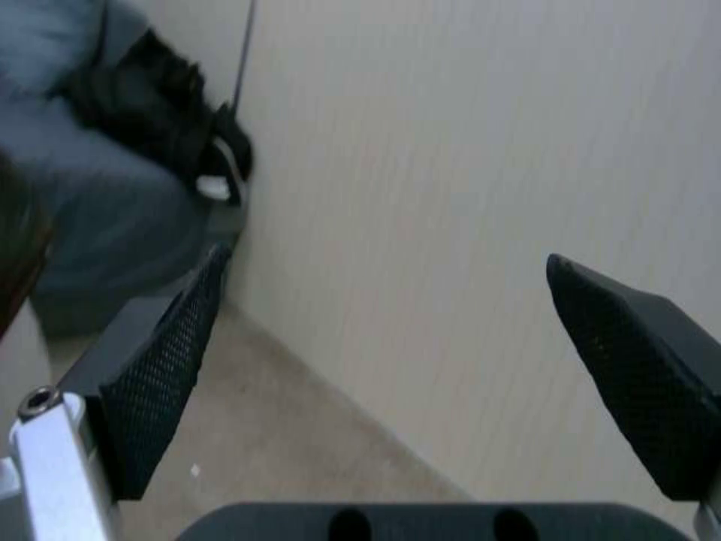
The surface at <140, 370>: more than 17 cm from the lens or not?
No
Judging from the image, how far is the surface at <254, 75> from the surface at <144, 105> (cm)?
Approximately 29.4 cm.
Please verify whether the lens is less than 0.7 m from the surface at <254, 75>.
No
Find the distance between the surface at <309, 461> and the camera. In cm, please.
The surface at <309, 461> sits about 72.6 cm away.
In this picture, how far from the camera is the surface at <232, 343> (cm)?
It's roughly 96.0 cm from the lens.
